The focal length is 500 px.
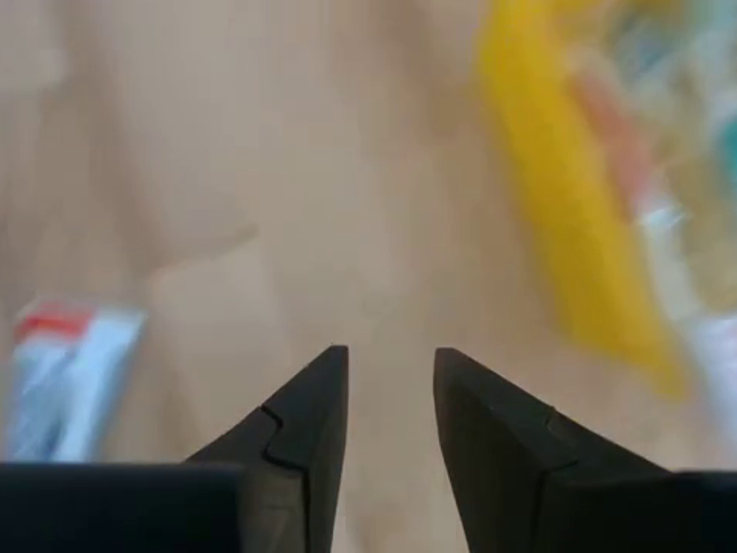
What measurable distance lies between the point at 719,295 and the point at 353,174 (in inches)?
4.98

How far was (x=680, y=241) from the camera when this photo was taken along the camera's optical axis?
15.4cm

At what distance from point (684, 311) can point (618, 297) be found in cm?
1.7

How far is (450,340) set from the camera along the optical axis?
0.194 metres

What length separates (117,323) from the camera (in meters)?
0.169

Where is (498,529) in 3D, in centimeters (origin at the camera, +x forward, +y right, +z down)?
(7.2, 1.9, 3.6)

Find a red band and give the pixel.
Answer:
[56, 321]

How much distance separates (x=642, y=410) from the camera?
0.205m

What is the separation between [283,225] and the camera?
18.8cm

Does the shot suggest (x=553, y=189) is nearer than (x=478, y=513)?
No

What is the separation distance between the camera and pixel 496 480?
2.84 inches

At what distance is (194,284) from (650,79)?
0.180 meters

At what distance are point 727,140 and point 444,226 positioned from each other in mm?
99

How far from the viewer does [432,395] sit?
19.1 cm

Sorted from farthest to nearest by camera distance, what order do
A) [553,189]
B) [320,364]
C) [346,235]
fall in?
[346,235] → [553,189] → [320,364]

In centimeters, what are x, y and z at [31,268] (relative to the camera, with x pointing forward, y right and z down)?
(17.1, -11.8, -0.3)

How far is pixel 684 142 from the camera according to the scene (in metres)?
0.169

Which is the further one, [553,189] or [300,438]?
[553,189]
